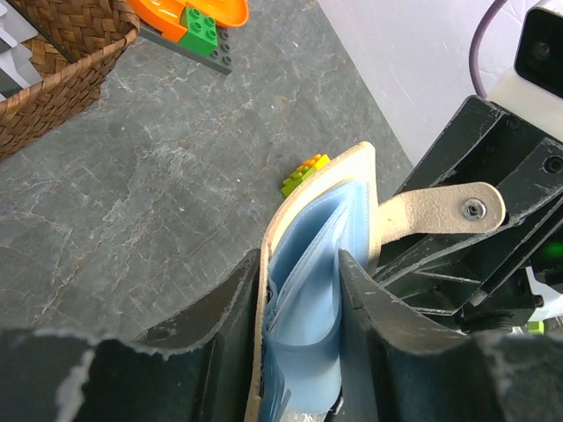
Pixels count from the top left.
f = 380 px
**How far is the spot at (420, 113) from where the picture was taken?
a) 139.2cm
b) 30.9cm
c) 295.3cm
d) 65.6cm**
d) 65.6cm

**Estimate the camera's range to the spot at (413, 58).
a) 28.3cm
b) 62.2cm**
b) 62.2cm

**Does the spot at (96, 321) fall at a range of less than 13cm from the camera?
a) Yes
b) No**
b) No

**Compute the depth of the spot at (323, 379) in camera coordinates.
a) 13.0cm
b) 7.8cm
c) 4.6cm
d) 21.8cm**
a) 13.0cm

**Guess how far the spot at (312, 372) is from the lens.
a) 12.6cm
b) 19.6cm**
a) 12.6cm

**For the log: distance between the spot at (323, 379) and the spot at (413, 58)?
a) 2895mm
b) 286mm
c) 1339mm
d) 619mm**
d) 619mm

